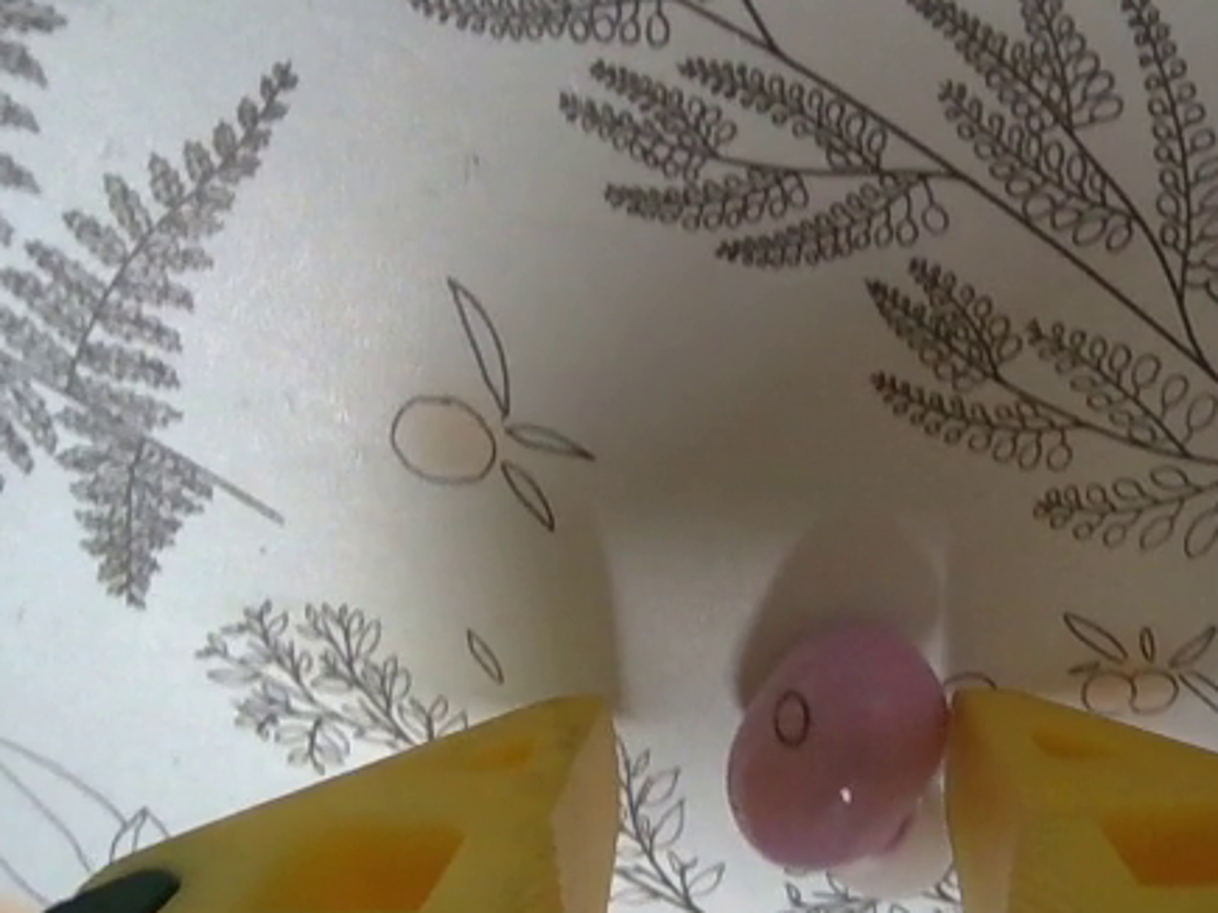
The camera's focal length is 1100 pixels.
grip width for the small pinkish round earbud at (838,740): 0.7 inches
